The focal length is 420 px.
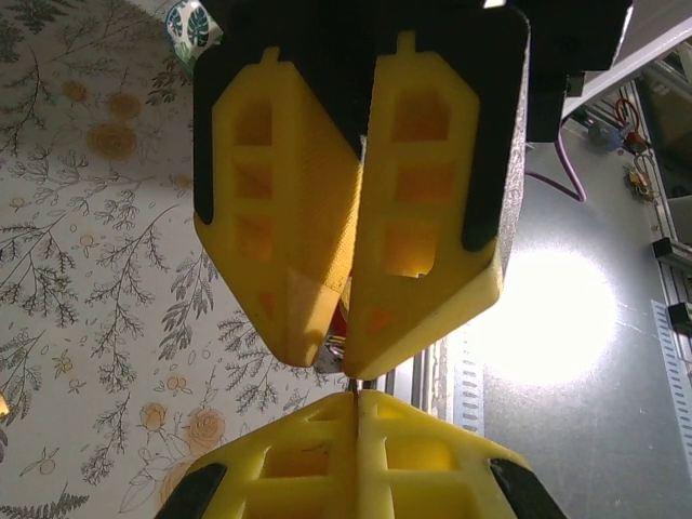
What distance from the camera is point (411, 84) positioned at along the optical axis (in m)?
0.076

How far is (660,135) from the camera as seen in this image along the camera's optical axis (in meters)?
0.885

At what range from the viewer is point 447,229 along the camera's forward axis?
7.4 cm

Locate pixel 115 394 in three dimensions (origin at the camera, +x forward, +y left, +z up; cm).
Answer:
(29.9, 16.8, -9.6)

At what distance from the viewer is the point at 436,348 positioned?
1.444 ft

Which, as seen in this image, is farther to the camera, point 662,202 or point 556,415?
point 662,202

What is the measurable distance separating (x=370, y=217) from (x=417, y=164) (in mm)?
13

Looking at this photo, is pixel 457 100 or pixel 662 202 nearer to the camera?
pixel 457 100

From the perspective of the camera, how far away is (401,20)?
3.02 inches

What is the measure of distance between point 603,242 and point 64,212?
70.7 centimetres

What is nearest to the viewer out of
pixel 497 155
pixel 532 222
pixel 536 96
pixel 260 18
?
pixel 497 155

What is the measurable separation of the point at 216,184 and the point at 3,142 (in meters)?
0.345

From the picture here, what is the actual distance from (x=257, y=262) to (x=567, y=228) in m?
0.641

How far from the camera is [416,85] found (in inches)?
2.99

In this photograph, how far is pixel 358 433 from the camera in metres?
0.070

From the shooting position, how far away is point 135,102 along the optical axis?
1.280ft

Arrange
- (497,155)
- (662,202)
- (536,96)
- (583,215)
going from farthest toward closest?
(662,202) > (583,215) > (536,96) > (497,155)

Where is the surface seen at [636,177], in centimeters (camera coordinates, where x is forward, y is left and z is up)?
(76.3, -52.4, 15.1)

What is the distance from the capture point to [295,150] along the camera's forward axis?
0.284ft

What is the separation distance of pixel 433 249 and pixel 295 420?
0.041 metres

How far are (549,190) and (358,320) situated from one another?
651 millimetres

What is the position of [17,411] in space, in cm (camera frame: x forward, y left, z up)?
(27.2, 21.7, -9.9)

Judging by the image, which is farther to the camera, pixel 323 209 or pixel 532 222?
pixel 532 222
